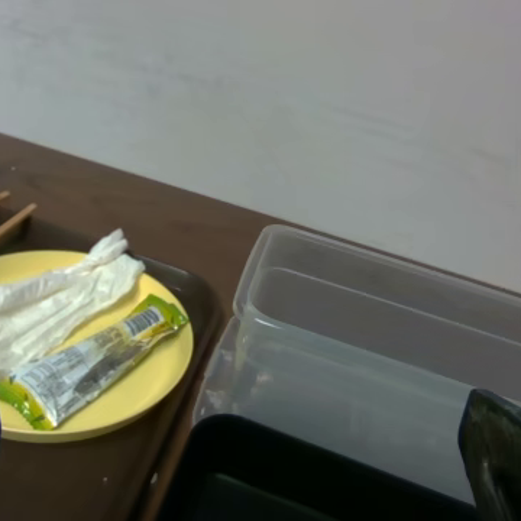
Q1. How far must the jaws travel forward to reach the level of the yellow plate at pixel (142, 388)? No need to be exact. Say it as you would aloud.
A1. Eighteen centimetres

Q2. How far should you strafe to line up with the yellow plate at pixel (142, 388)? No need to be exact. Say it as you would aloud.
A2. Six centimetres left

